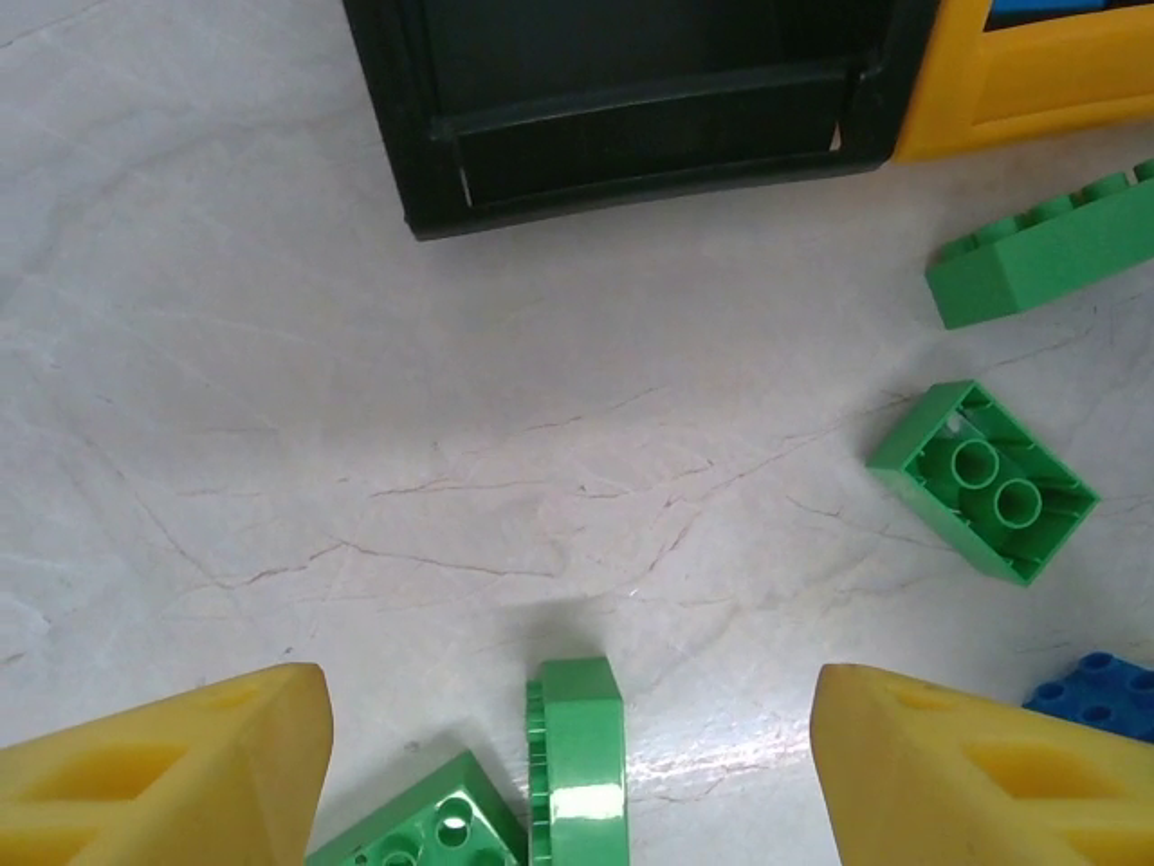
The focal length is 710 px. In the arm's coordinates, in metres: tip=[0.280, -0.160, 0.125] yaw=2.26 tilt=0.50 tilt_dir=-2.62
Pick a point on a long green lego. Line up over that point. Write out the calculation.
Long green lego: at (574, 713)
Spot straight below the gripper: (535, 575)
Gap right in the picture ~ 0.008 m
Gap up in the picture ~ -0.028 m
Picture right, in the arm's axes = (cos(yaw), sin(yaw)) = (cos(2.26), sin(2.26)) = (-0.636, 0.772)
Picture up, in the arm's axes = (-sin(yaw), cos(yaw)) = (-0.772, -0.636)
Move = gap right * picture right + gap up * picture up = 0.008 * (-0.636, 0.772) + (-0.028) * (-0.772, -0.636) = (0.017, 0.024) m
Target = tip + move = (0.280, -0.160) + (0.017, 0.024) = (0.297, -0.136) m
Distance to move = sqrt(0.017**2 + 0.024**2) = 0.029 m
Already lined up (within 0.02 m)? 0.029 >= 0.02, so no
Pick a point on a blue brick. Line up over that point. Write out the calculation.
Blue brick: at (1108, 693)
Spot straight below the gripper: (535, 575)
Gap right in the picture ~ 0.155 m
Gap up in the picture ~ -0.033 m
Picture right, in the arm's axes = (cos(yaw), sin(yaw)) = (cos(2.26), sin(2.26)) = (-0.636, 0.772)
Picture up, in the arm's axes = (-sin(yaw), cos(yaw)) = (-0.772, -0.636)
Move = gap right * picture right + gap up * picture up = 0.155 * (-0.636, 0.772) + (-0.033) * (-0.772, -0.636) = (-0.073, 0.141) m
Target = tip + move = (0.280, -0.160) + (-0.073, 0.141) = (0.207, -0.019) m
Distance to move = sqrt((-0.073)**2 + 0.141**2) = 0.159 m
Already lined up (within 0.02 m)? 0.159 >= 0.02, so no
